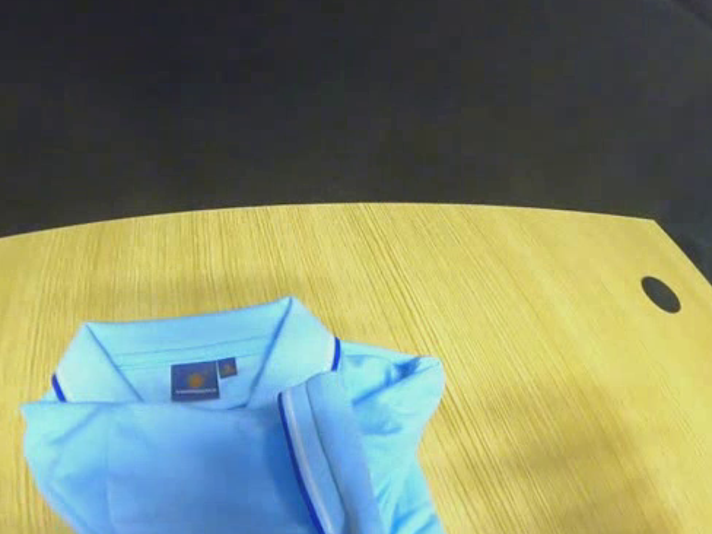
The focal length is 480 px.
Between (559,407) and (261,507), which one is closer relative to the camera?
(261,507)

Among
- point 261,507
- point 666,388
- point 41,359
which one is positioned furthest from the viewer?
point 666,388

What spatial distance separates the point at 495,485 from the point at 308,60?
332mm

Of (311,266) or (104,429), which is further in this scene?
(311,266)

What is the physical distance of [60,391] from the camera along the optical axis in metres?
0.237

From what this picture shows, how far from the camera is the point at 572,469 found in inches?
10.29

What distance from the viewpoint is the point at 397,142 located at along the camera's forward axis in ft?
1.203

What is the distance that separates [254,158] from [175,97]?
0.088 m

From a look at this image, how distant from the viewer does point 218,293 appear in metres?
0.324

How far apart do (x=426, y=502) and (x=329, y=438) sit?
99 millimetres

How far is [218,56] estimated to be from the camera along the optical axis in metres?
0.267

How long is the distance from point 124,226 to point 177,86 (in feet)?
0.482

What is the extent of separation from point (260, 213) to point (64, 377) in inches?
8.59

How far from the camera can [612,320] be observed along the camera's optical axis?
0.384 meters

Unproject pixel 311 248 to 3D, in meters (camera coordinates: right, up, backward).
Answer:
(-0.035, 0.017, -0.373)

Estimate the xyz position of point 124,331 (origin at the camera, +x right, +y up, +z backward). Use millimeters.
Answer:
(-154, -42, -281)

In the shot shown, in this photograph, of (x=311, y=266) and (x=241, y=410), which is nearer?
(x=241, y=410)

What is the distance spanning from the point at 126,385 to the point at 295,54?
0.262 meters

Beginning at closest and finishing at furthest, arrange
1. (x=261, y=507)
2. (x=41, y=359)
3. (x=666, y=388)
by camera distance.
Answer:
(x=261, y=507) → (x=41, y=359) → (x=666, y=388)

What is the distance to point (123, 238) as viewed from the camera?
0.350m

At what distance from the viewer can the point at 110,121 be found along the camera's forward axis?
11.25 inches

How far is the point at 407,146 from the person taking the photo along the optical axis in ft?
1.222

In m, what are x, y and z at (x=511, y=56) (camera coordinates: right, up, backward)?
(0.110, 0.185, -0.304)
